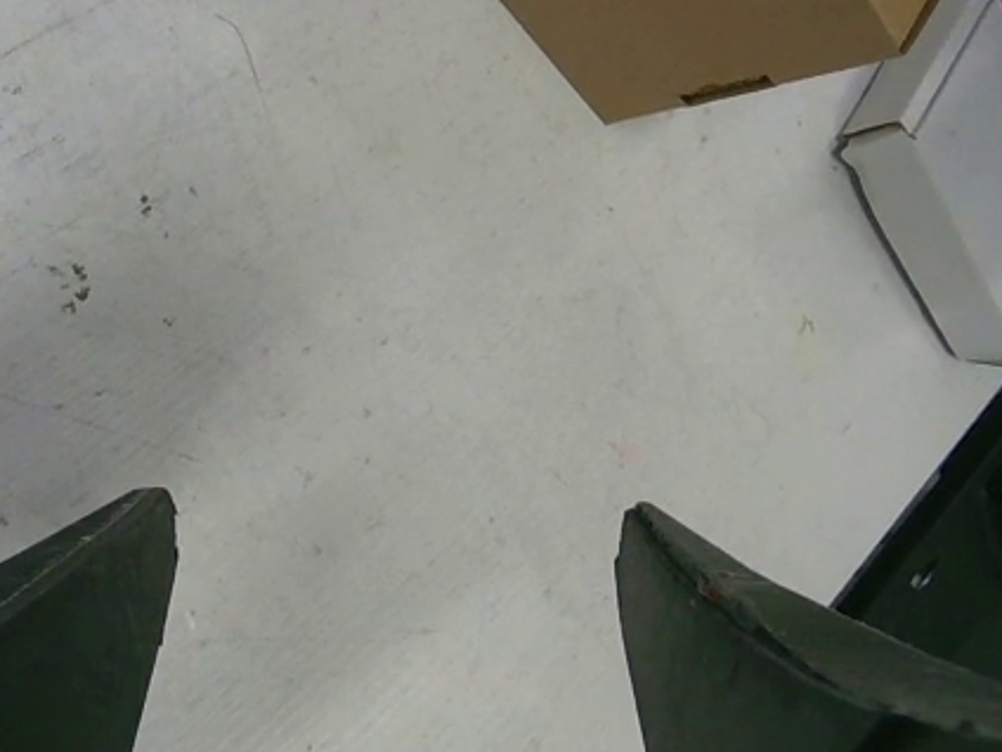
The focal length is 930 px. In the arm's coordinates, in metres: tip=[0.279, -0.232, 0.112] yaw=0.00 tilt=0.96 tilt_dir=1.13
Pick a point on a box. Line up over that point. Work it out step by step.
Box: pixel (951, 152)
Going straight down, the gripper lands at: (200, 460)
Gap right in the picture ~ 0.276 m
Gap up in the picture ~ 0.107 m
Picture right, in the arm's axes = (cos(yaw), sin(yaw)) = (cos(0.00), sin(0.00)) = (1.000, 0.000)
Picture up, in the arm's axes = (-sin(yaw), cos(yaw)) = (0.000, 1.000)
Move = gap right * picture right + gap up * picture up = 0.276 * (1.000, 0.000) + 0.107 * (0.000, 1.000) = (0.276, 0.107) m
Target = tip + move = (0.279, -0.232) + (0.276, 0.107) = (0.555, -0.125) m
Distance to move = sqrt(0.276**2 + 0.107**2) = 0.296 m
Lined up before moving (within 0.02 m)? 0.296 >= 0.02, so no
